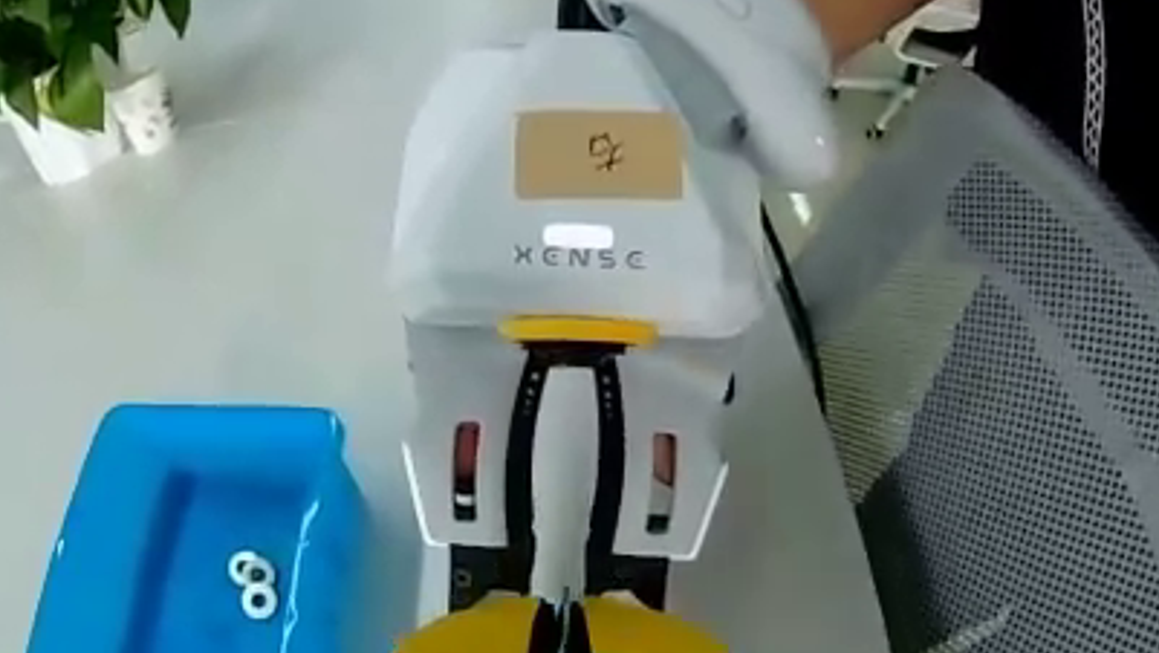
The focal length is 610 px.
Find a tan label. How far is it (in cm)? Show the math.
Pixel: (579, 154)
Endpoints: (515, 154), (680, 154)
Size in the image = 680 - 515 = 165 px
Physical size: about 2.5 cm
Distance = focal length * physical size / size in the image = 610 * 2.5 / 165 = 9.2 cm
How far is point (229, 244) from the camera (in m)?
0.38
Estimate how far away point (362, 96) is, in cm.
53.0
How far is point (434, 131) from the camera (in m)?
0.10
